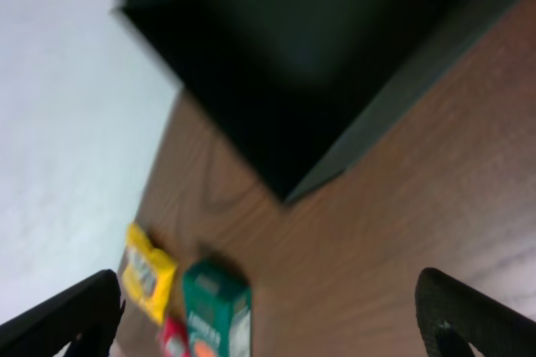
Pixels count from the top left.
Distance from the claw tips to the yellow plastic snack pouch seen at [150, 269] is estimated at 0.428 metres.
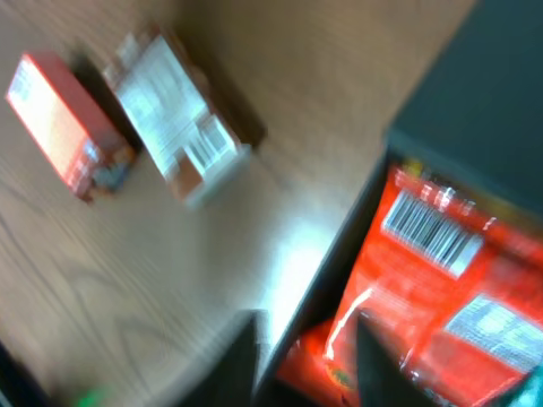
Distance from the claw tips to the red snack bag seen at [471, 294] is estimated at 0.109 metres.
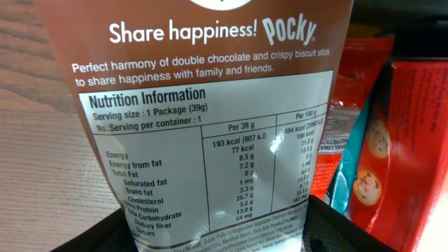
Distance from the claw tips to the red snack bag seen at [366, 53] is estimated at 0.092 metres.
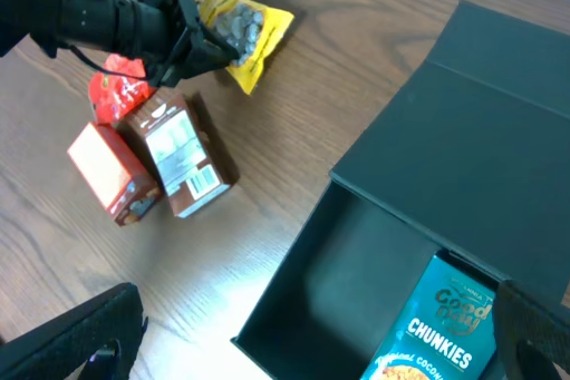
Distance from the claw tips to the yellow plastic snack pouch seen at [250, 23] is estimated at 0.433 metres.
